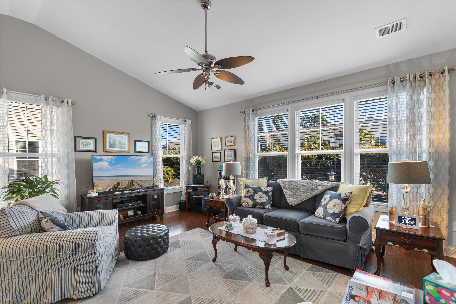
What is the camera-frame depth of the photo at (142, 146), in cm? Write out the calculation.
Opposite edges: (134, 146), (149, 146)
Physical span across the line of sight: about 36.2 cm
Span in the image = 149 - 134 = 15 px
Focal length: about 190 px
Distance from the camera = focal length * physical span / span in the image = 190 * 36.2 / 15 = 458.5 cm
